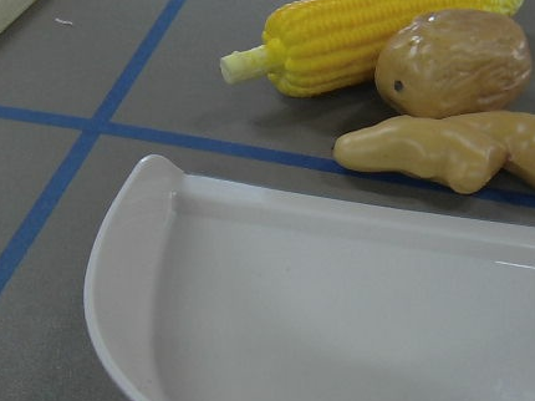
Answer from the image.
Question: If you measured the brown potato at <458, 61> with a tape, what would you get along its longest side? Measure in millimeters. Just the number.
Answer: 82

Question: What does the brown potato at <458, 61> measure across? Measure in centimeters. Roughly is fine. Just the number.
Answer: 6

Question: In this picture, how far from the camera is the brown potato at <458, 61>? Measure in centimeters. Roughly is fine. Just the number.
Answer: 29

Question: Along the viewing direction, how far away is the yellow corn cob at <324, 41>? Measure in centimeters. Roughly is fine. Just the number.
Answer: 30

